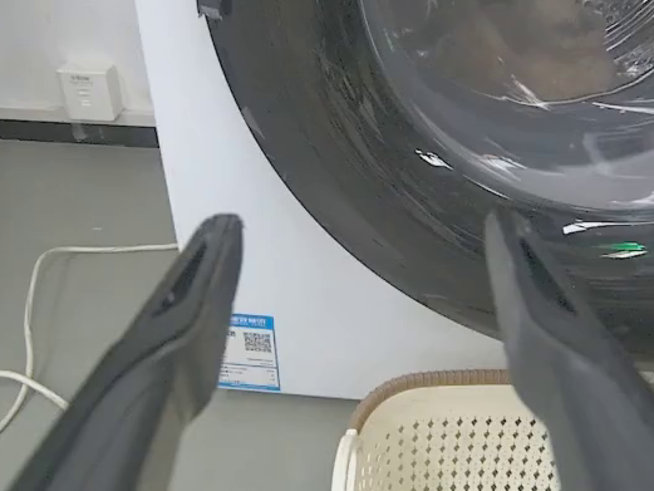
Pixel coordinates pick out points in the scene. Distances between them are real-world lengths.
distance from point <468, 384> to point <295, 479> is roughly 21.8 cm
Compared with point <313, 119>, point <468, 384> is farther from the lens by 9.2 cm.
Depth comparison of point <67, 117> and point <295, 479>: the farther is point <67, 117>.
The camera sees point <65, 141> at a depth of 122.2 cm.
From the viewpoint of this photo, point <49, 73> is 114.0 cm away.
